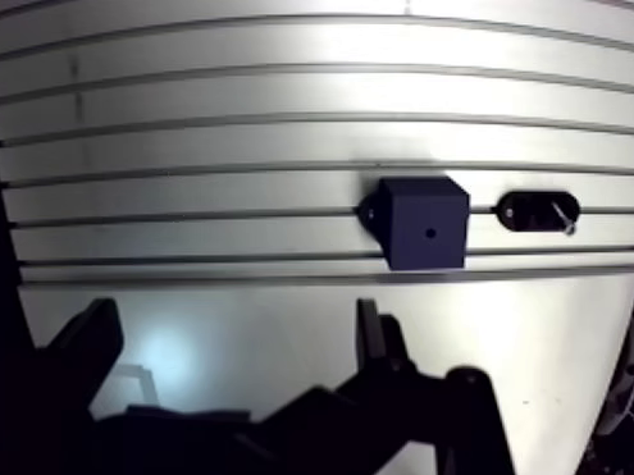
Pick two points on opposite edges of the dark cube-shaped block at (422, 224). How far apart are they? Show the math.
Actual size ≈ 9.1 cm
Opposite edges: (422, 178), (422, 269)
Apparent size = 269 - 178 = 91 px
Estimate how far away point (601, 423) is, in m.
0.645
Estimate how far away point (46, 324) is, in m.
0.542
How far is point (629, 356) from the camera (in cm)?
58.5
